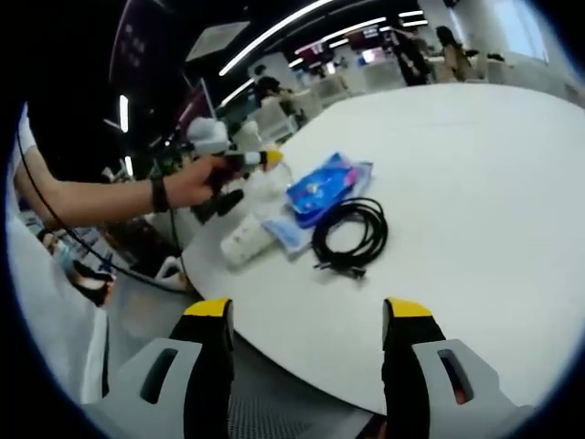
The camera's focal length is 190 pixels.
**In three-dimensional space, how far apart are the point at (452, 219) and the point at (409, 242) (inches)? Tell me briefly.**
Estimated: 2.7 inches.

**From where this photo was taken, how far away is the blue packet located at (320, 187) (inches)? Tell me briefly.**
13.3 inches from the camera.

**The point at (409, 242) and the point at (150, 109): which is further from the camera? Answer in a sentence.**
The point at (150, 109) is further away.

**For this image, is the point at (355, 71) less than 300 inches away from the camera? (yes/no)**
yes

